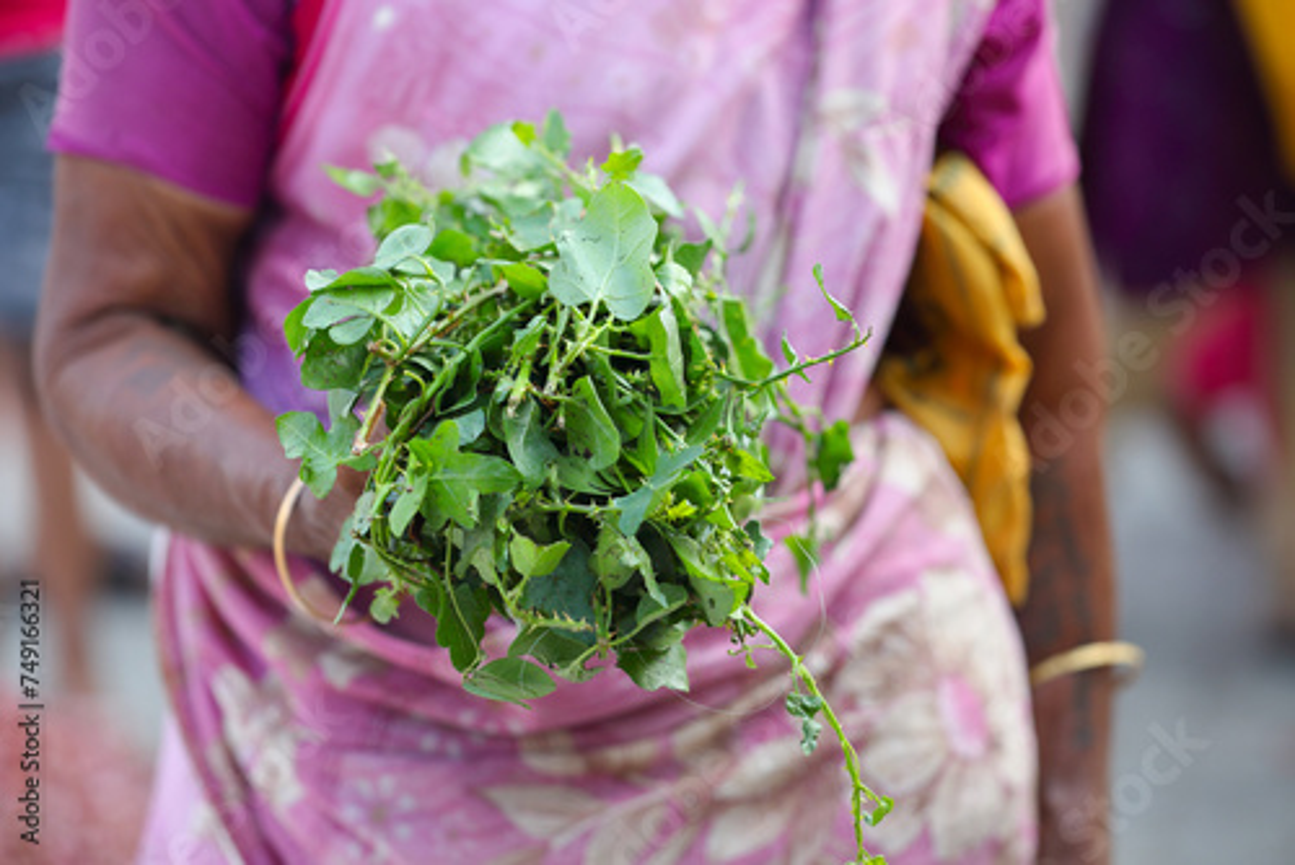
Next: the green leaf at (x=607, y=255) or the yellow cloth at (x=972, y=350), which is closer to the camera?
The green leaf

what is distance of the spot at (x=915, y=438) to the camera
4.7 ft

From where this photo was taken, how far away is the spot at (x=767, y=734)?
4.3 ft

